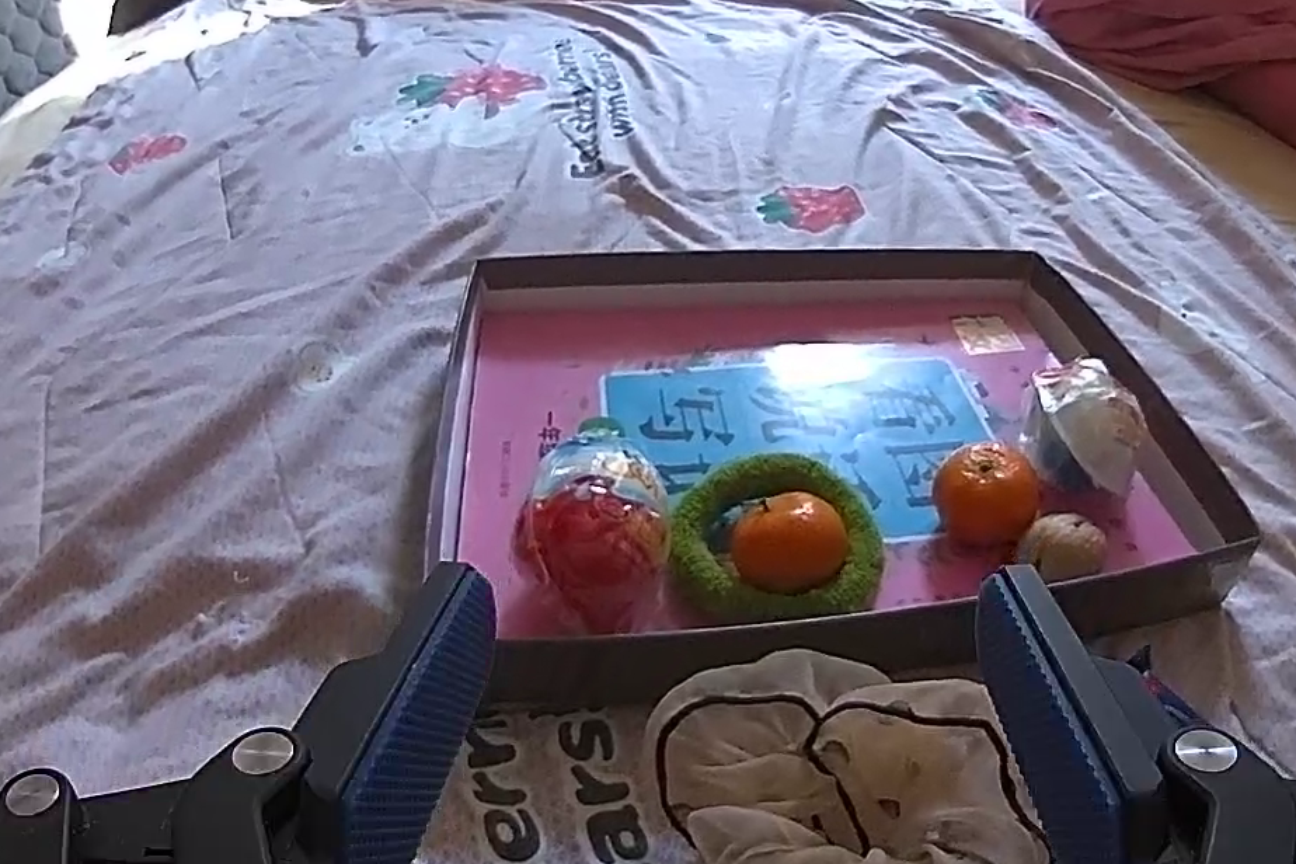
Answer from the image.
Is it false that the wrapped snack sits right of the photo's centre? No.
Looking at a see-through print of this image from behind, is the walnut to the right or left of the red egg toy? Left.
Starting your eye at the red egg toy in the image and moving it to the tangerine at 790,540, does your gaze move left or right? Right.
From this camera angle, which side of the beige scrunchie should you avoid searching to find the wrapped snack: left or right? Left.
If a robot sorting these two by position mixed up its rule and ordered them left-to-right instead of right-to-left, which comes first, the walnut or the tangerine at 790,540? The tangerine.
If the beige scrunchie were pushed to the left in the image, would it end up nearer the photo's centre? Yes.
